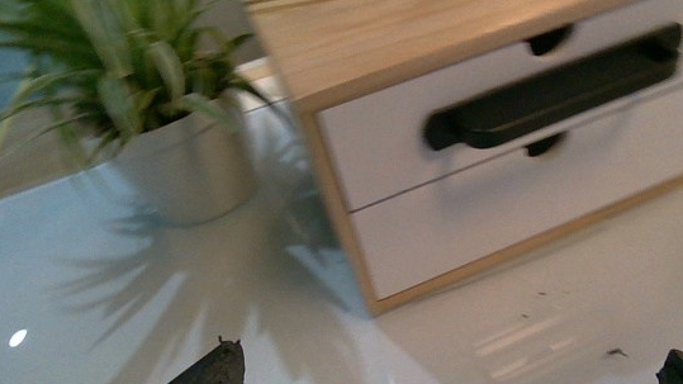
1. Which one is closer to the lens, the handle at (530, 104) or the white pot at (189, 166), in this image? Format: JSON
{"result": "handle"}
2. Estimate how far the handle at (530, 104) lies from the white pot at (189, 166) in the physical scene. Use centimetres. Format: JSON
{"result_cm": 36.1}
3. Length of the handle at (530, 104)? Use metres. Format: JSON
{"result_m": 0.182}
